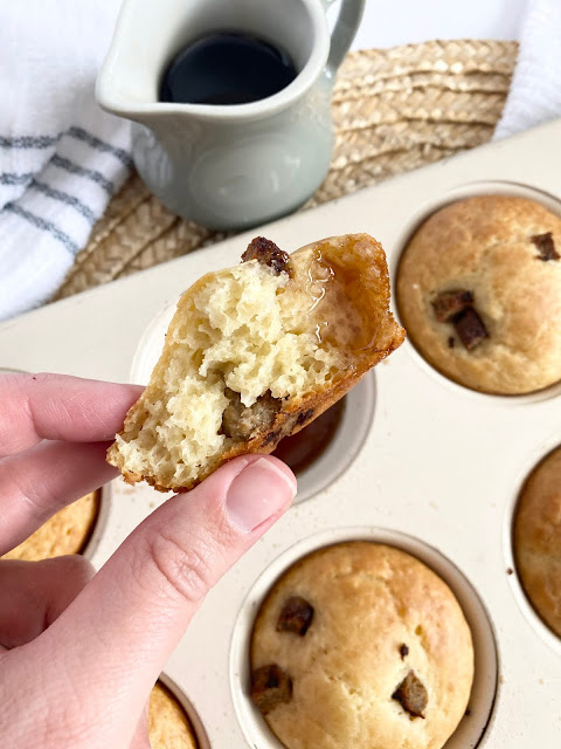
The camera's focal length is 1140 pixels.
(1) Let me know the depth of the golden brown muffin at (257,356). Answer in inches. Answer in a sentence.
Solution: I'd say 8.6 inches.
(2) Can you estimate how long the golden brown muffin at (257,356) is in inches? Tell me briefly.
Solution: Maybe 2.6 inches.
